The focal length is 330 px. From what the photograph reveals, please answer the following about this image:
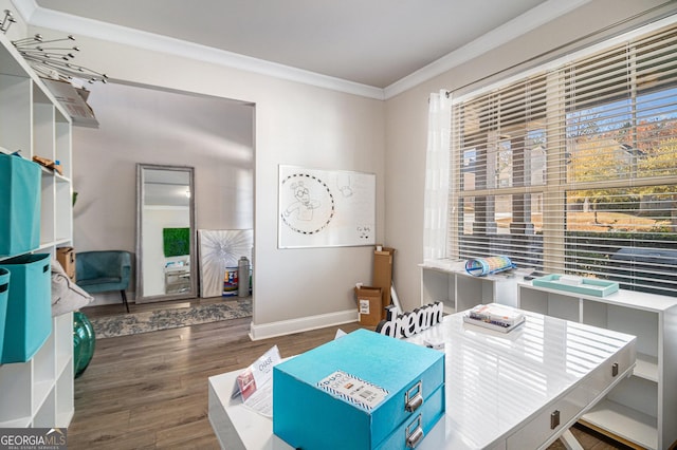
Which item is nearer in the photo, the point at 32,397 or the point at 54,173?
the point at 32,397

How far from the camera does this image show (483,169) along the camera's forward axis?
2.66 meters

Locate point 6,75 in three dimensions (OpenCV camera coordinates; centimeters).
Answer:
(-122, -55, 120)

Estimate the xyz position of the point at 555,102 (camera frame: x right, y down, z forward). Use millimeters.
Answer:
(1447, -813, 2168)

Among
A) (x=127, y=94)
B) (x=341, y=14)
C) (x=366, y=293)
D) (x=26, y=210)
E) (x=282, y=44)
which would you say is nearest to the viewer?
(x=26, y=210)

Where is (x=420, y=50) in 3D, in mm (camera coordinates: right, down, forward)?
(706, -1509, 2807)

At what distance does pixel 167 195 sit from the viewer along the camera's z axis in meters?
4.66

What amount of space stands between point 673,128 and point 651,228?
53 centimetres

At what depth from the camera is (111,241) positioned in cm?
445

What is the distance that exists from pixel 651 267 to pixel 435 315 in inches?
52.6

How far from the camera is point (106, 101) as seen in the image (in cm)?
442

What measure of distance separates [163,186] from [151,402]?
3.33m

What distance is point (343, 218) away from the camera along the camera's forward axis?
11.6 ft

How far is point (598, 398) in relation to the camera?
3.31 ft

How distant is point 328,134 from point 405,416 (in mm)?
3137

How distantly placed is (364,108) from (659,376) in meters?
3.17

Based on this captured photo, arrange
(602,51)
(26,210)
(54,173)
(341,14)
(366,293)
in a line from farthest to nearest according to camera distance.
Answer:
(366,293) → (341,14) → (602,51) → (54,173) → (26,210)

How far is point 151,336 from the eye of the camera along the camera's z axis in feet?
10.6

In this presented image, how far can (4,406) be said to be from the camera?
46.4 inches

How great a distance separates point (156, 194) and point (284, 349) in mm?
3099

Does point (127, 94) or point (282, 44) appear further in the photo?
point (127, 94)

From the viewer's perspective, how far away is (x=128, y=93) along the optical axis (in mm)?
4543

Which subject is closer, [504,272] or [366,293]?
[504,272]
